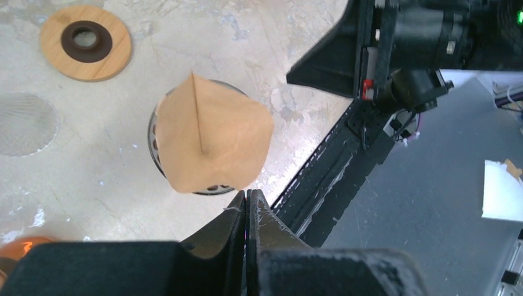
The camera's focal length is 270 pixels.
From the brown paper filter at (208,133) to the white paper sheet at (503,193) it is seventy centimetres.
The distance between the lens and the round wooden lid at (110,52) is forty-one centimetres.
